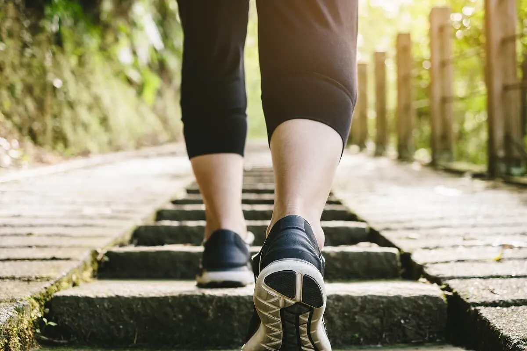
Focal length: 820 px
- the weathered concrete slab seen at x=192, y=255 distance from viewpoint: 1.5 m
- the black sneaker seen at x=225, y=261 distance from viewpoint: 1.3 m
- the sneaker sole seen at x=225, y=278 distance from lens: 1.3 m
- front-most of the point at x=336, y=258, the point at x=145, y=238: The point at x=336, y=258
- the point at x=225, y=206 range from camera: 1.3 m
